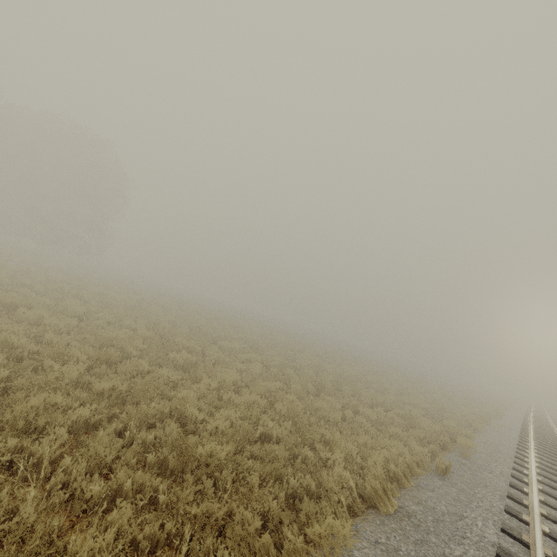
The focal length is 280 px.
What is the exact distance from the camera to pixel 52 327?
8.95m

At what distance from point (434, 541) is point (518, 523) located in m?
2.64

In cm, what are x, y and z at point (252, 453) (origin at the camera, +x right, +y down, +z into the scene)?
(-54, 369, 586)

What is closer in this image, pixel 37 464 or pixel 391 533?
pixel 37 464

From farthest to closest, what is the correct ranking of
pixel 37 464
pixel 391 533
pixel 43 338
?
pixel 43 338 → pixel 391 533 → pixel 37 464

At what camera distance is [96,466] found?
4023mm

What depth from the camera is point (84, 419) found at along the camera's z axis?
4980mm

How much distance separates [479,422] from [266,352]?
476 inches

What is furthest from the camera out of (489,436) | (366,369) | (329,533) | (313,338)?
(313,338)

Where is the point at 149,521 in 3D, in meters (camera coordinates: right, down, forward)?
(-1.71, 3.22, 3.69)

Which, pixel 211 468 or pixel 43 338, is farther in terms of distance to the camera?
pixel 43 338

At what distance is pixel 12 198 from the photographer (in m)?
32.4

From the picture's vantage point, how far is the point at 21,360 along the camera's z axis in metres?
6.73

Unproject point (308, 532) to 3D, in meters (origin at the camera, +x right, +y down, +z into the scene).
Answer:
(0.36, 3.01, 3.30)

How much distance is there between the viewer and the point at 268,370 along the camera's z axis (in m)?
13.4

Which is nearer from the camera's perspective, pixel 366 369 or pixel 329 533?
pixel 329 533

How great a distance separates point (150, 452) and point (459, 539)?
537cm

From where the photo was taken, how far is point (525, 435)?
1565cm

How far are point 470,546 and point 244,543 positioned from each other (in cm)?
367
